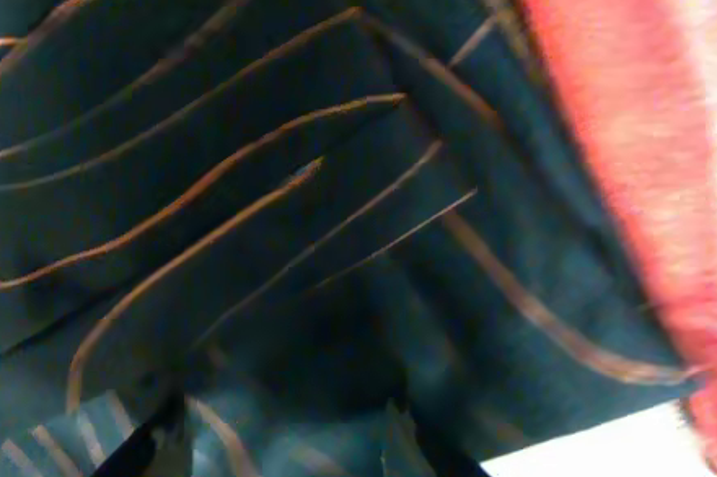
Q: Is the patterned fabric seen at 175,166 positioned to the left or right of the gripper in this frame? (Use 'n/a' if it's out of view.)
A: Left, I think.
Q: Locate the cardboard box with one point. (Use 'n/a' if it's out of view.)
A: n/a
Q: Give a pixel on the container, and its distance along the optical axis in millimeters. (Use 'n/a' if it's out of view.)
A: n/a
